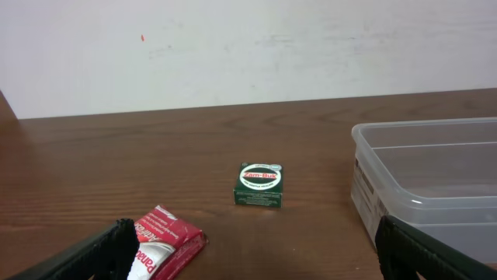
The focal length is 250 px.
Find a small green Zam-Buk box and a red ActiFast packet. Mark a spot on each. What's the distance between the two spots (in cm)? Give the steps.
Small green Zam-Buk box: at (258, 190), depth ≈ 32.0 cm
Red ActiFast packet: at (172, 239), depth ≈ 24.9 cm
Difference across the image ≈ 9.4 cm
Depth difference = 32.0 − 24.9 = 7.1 cm
Total distance = √(difference across the image² + depth difference²) = √(9.4² + 7.1²) = 11.8 cm
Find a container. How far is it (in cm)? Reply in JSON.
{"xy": [425, 172], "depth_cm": 34.5}
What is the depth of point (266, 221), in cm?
31.0
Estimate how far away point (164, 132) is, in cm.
51.9
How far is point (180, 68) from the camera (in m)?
0.57
